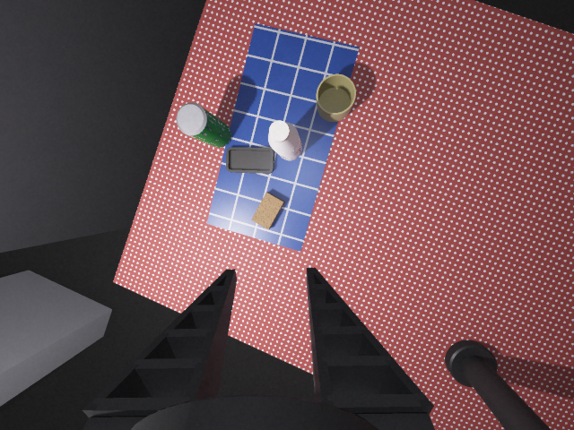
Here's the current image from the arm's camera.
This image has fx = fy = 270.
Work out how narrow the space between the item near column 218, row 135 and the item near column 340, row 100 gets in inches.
7.2

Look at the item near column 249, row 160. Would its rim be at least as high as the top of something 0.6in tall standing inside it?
no

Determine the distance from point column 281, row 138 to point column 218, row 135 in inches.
6.4

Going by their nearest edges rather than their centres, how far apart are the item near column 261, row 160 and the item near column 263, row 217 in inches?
1.5

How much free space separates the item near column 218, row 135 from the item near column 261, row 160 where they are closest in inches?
0.4

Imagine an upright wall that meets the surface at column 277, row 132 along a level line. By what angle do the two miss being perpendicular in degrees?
0

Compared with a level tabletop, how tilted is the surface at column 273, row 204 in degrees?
0

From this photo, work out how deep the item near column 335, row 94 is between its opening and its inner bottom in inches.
2.1

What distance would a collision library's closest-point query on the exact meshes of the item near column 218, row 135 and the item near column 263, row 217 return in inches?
5.2

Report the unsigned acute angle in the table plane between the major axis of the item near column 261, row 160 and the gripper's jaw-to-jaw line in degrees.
3

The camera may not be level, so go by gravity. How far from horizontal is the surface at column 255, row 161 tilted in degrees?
0

